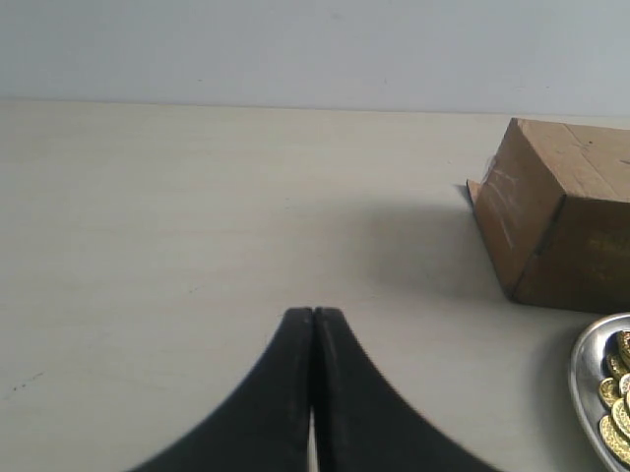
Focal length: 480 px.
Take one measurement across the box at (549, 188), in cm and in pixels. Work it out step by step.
Physical span ≈ 16.7 cm
Opposite edges: (549, 122), (549, 307)
Span in pixels = 307 - 122 = 185 px
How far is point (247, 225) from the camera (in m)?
0.45
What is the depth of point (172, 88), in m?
0.65
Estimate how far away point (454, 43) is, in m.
0.67
